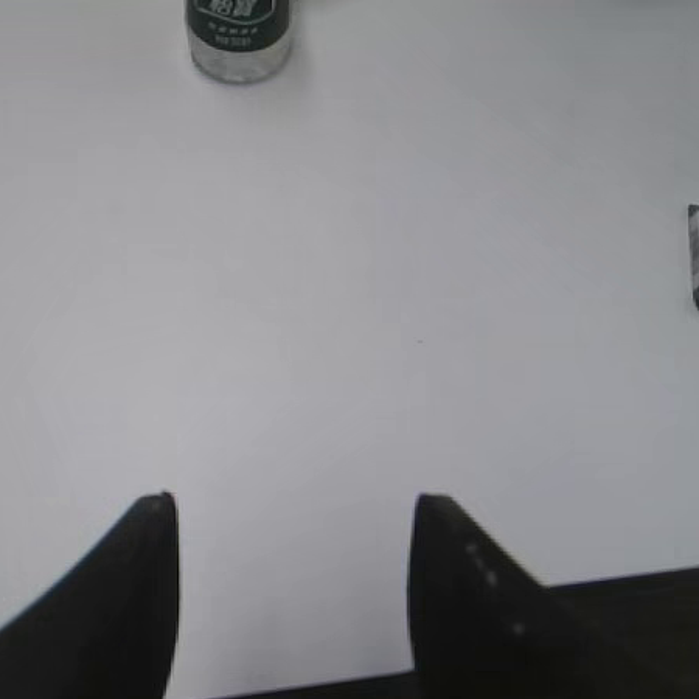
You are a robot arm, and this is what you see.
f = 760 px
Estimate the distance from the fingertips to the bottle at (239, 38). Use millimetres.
343 millimetres
